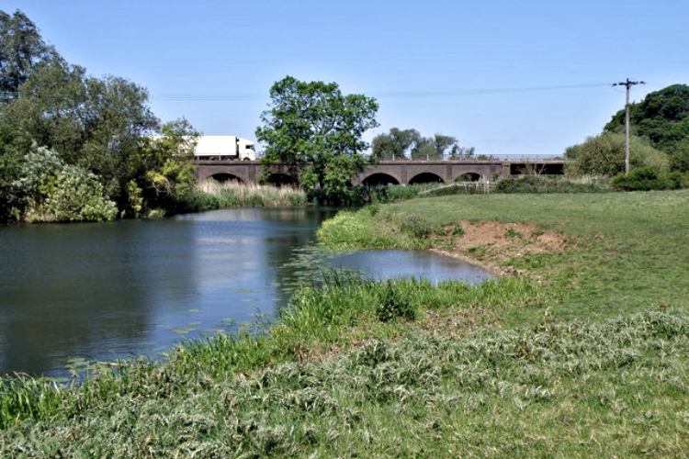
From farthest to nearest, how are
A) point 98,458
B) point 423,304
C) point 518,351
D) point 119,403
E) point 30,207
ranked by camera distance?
point 30,207 → point 423,304 → point 518,351 → point 119,403 → point 98,458

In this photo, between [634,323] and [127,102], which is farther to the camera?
[127,102]

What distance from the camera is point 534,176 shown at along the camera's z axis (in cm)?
5747

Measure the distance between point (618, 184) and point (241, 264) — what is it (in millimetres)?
38431

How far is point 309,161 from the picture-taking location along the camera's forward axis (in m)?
67.6

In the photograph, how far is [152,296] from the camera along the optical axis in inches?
638

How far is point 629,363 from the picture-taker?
275 inches

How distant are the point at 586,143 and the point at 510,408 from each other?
65.5 metres

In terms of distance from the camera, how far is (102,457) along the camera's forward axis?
4.91m

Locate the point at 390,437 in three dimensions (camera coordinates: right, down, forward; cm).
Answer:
(39, 173, 527)

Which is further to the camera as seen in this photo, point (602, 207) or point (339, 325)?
point (602, 207)

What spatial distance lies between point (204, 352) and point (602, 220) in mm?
18903

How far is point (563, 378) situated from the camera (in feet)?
21.9

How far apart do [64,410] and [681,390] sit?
609 cm

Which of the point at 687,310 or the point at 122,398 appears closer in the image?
the point at 122,398

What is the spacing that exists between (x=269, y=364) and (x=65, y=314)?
24.7 ft

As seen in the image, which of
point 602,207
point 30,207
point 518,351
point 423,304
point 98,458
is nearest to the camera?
point 98,458

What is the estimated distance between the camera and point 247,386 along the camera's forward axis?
6578 millimetres

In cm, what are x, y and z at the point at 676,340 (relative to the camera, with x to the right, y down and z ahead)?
(400, 133, 764)

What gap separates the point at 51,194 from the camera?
137 feet

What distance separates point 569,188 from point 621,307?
4357 centimetres

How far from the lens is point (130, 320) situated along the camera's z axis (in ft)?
44.0

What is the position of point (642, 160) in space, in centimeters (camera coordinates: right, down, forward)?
(2919, -679, 6203)
